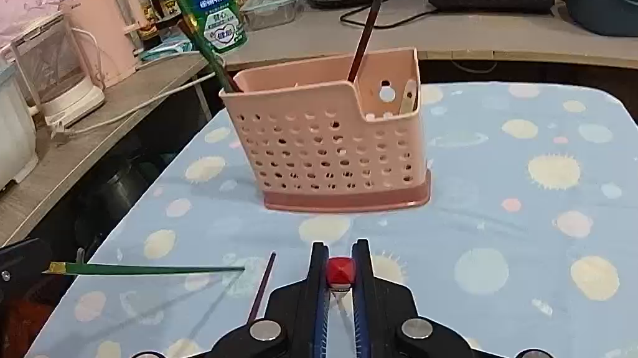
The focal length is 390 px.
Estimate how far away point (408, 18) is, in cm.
79.5
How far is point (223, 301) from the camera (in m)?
0.336
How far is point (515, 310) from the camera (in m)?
0.266
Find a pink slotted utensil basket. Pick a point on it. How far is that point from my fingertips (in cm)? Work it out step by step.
Where the fingertips would meet: at (344, 266), depth ≈ 12.9 cm
Pink slotted utensil basket: at (319, 142), depth ≈ 36.1 cm
Ahead = object depth - fingertip depth = 36.1 - 12.9 = 23.2 cm
Right of the fingertips ≈ -2.1 cm
Down from the fingertips ≈ -5.3 cm
Straight-line distance = sqrt(ahead^2 + right^2 + down^2) = sqrt(23.2^2 + (-2.1)^2 + (-5.3)^2) = 23.9 cm
